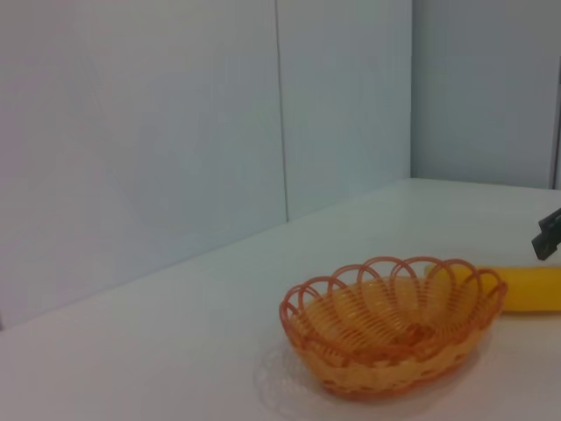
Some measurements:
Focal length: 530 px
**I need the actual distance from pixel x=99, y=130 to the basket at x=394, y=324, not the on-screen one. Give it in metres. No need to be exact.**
0.31

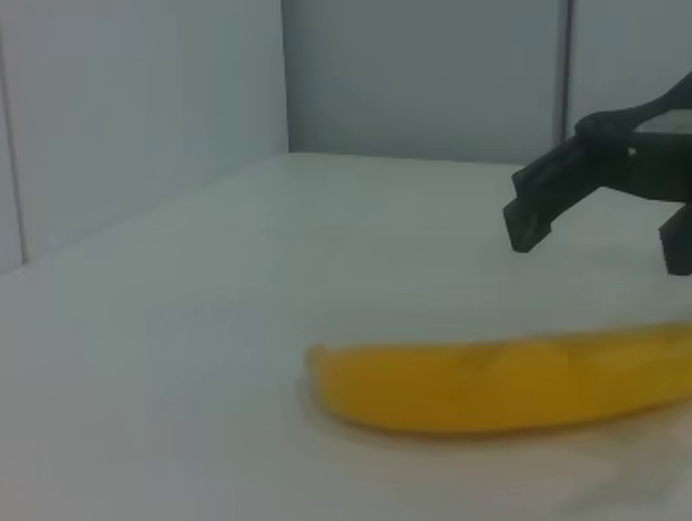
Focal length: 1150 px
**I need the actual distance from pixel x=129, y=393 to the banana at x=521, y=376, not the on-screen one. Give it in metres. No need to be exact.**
0.18

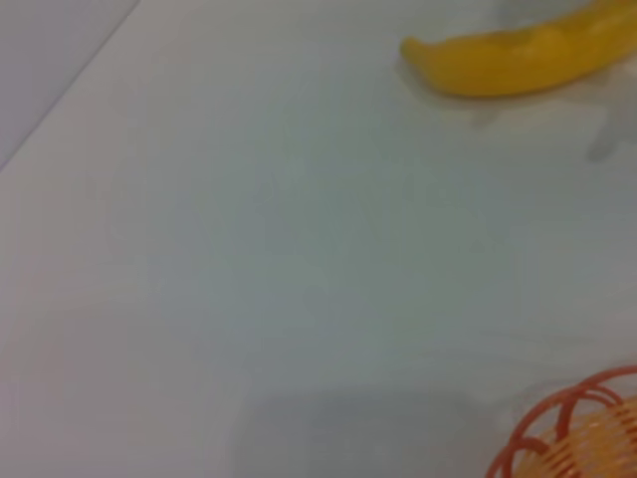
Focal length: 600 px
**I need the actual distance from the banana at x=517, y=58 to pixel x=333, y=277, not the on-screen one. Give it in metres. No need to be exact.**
0.17

